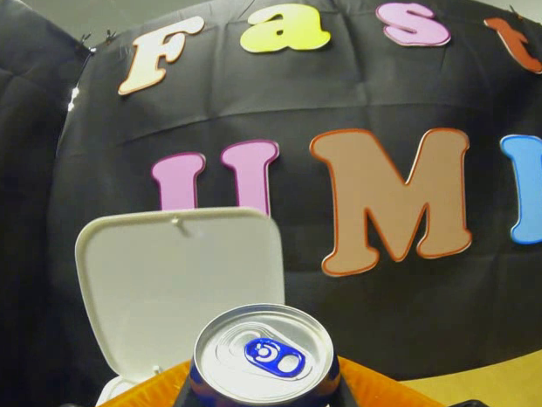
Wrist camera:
spatial distance the blue pop can @ (264, 366) to point (174, 235):
150 millimetres.
the blue pop can @ (264, 366) depth:
91 millimetres.
true distance point (104, 344) to point (271, 138):
485 millimetres.
